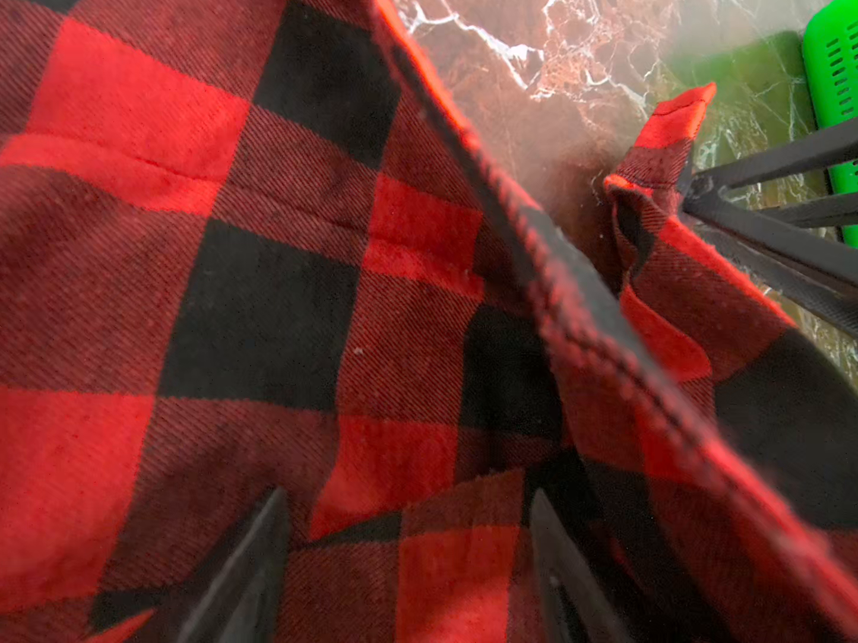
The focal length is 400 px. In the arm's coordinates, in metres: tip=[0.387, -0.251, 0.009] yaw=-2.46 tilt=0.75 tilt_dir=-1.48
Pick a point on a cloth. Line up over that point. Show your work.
Cloth: at (202, 278)
Where the gripper would land: (393, 509)
Error right in the picture ≈ -0.044 m
Error up in the picture ≈ 0.051 m
Picture right, in the arm's axes = (cos(yaw), sin(yaw)) = (cos(-2.46), sin(-2.46)) = (-0.777, -0.630)
Picture up, in the arm's axes = (-sin(yaw), cos(yaw)) = (0.630, -0.777)
Move = error right · picture right + error up · picture up = -0.044 · (-0.777, -0.630) + 0.051 · (0.630, -0.777) = (0.066, -0.012) m
New position = tip + move = (0.387, -0.251) + (0.066, -0.012) = (0.453, -0.263) m
Distance to move = √(0.066² + (-0.012)²) = 0.067 m
Lined up before the move (within 0.02 m)? 0.067 ≥ 0.02, so no
